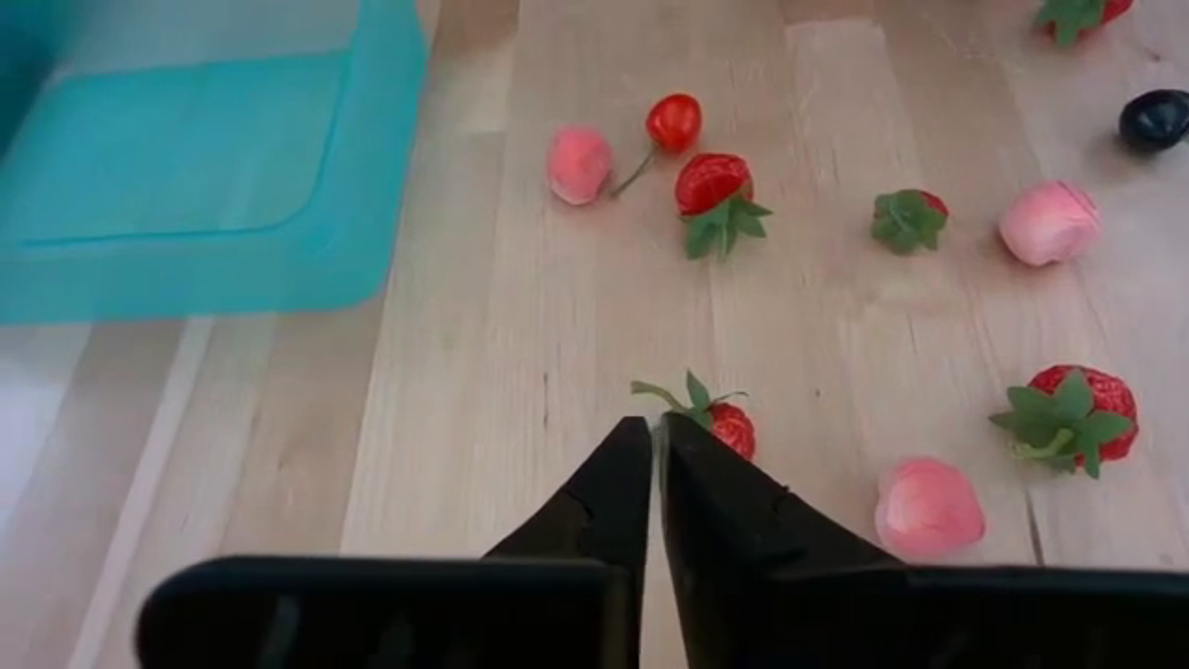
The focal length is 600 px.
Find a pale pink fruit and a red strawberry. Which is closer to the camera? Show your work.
Pale pink fruit: pixel (1050, 220), depth ≈ 21.4 cm
Red strawberry: pixel (1071, 424), depth ≈ 18.2 cm
Comparison: 18.2 < 21.4
Closer to the camera: red strawberry
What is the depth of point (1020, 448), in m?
0.185
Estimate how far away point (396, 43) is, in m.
0.283
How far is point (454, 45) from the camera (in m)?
0.329
